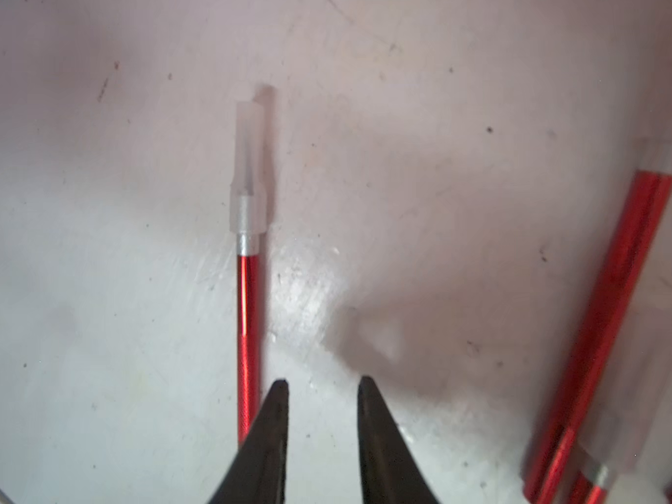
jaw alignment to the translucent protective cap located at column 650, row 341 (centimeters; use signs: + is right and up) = 9.0, 1.6
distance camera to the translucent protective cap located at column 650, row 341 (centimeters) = 9.1
